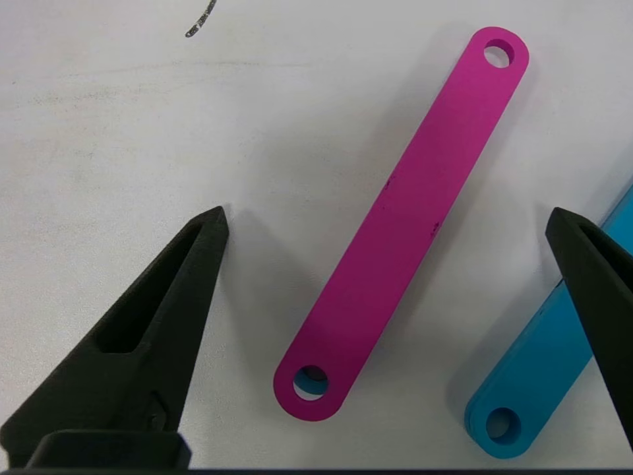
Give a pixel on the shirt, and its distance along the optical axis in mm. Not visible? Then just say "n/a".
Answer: n/a
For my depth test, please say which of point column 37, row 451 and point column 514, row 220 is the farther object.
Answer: point column 514, row 220
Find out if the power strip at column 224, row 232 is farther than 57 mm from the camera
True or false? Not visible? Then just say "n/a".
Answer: n/a
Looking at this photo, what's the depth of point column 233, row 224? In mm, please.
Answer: 134
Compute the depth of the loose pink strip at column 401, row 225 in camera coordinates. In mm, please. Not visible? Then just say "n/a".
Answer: 120
